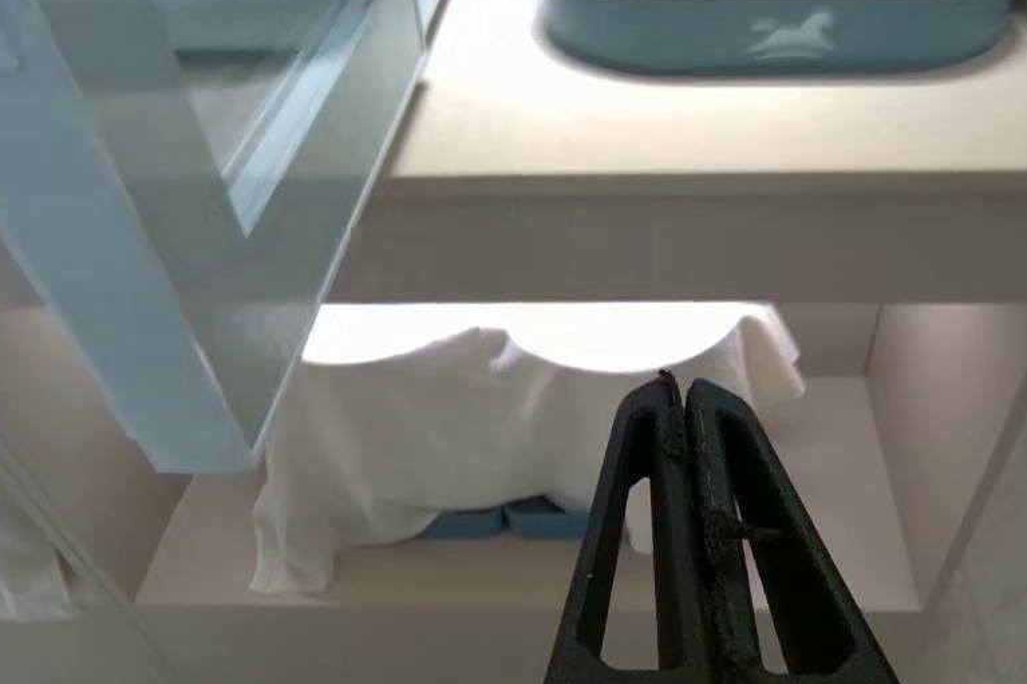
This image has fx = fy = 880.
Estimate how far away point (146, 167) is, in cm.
25.5
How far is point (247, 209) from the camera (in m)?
0.321
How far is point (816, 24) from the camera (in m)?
0.562
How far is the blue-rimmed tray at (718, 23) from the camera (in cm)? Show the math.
Actual span: about 32.3 cm
Endpoints: (540, 23), (1008, 23)
Span in the image = 1008 - 540 = 468 px
Depth = focal length * actual span / span in the image = 880 * 32.3 / 468 = 60.7 cm
